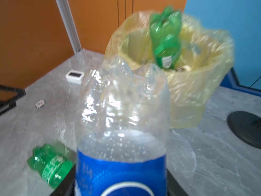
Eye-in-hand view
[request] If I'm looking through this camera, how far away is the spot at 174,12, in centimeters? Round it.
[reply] 24 cm
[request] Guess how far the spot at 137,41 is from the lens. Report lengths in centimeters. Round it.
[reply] 28 cm
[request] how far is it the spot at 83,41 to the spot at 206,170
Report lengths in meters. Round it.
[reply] 0.84 m
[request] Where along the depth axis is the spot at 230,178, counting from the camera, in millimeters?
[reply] 307 mm
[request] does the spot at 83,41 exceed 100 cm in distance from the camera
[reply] No
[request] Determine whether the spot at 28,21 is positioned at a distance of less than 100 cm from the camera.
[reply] Yes
